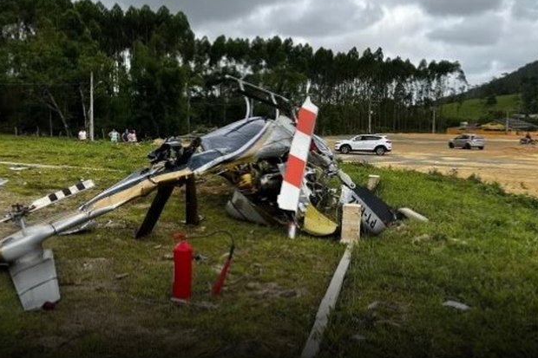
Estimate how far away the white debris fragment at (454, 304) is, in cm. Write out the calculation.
Edges: (443, 302), (469, 309)
Actual span ≈ 24.7 cm
Span in the image = √((469 - 443)² + (309 - 302)²) = 27 px
Focal length ≈ 570 px
Depth = focal length × actual span / span in the image = 570 × 24.7 / 27 = 521.4 cm
